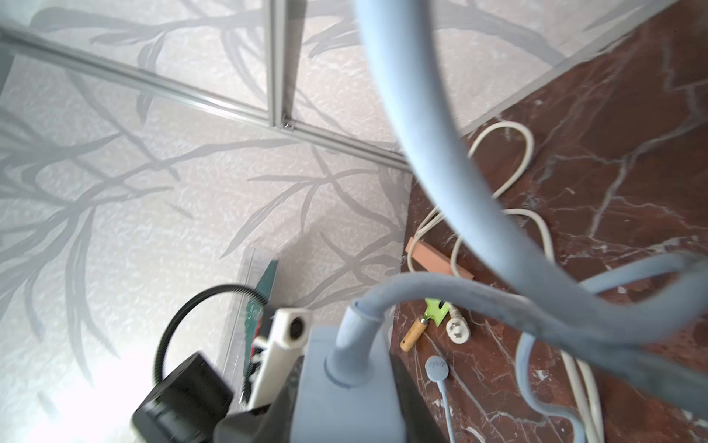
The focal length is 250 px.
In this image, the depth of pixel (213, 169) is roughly 61 cm.
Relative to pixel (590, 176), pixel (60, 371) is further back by 22 cm.
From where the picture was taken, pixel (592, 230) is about 26 cm away.
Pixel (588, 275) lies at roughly 26 cm from the camera.
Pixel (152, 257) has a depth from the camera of 56 cm.
